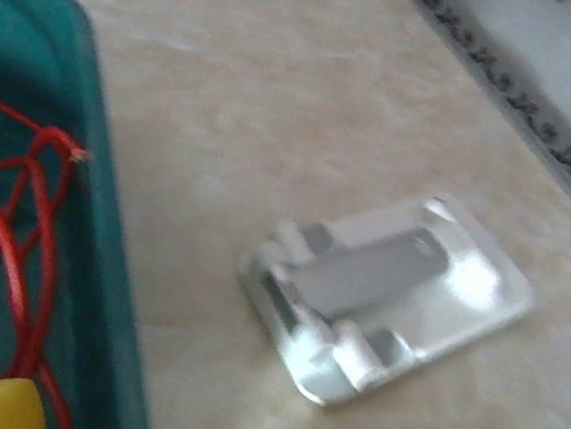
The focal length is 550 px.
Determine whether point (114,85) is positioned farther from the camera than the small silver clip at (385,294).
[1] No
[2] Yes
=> 2
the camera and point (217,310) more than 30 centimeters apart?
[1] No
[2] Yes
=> 1
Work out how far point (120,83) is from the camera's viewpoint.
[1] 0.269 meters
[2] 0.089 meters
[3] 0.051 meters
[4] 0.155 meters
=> 1
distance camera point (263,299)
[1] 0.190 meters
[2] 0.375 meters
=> 1
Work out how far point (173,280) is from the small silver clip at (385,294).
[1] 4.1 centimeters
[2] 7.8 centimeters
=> 2
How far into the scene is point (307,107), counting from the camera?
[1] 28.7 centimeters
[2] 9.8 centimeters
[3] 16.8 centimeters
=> 1
